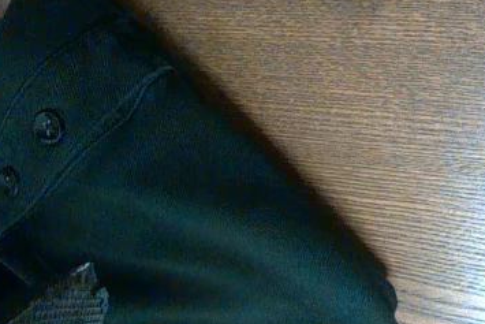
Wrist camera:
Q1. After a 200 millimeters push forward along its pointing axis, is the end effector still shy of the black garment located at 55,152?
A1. no

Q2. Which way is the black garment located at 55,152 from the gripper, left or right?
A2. left

